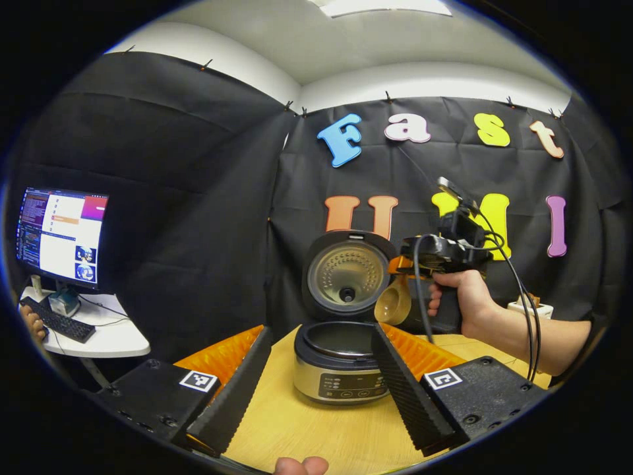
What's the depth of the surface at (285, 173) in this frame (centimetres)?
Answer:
About 103.2 centimetres.
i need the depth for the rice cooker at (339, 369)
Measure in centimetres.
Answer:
About 25.0 centimetres.
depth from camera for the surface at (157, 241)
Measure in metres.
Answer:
About 0.631 metres.
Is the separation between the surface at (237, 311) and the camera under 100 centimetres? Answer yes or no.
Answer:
Yes.
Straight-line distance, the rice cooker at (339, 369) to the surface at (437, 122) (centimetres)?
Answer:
About 112.9 centimetres.
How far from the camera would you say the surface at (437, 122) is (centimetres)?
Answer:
About 73.8 centimetres.
